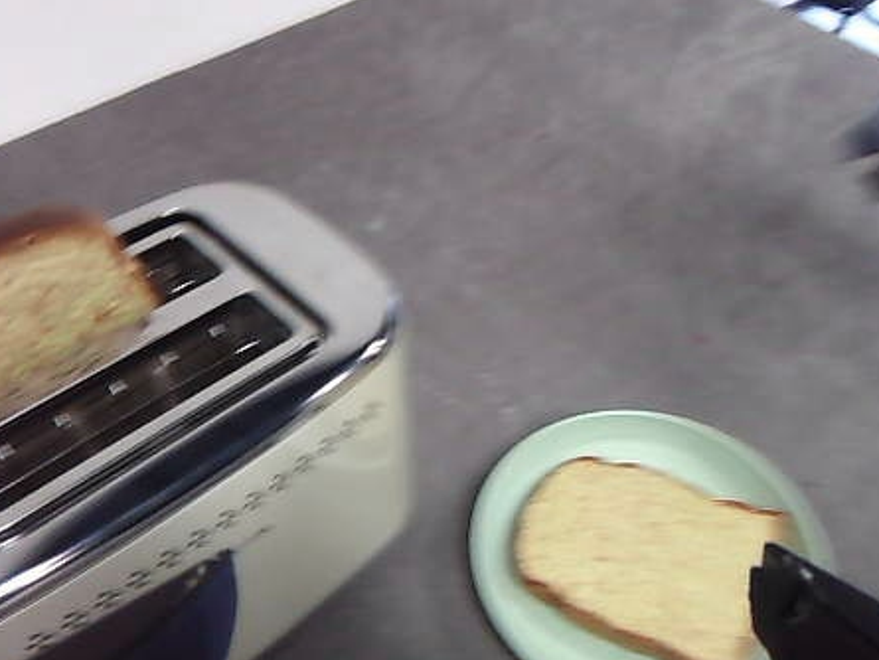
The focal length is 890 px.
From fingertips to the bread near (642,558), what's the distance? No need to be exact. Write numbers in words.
Fifteen inches.

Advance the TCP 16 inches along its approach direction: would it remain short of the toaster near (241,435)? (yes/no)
No.

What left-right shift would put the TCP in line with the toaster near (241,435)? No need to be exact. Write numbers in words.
Four inches left.

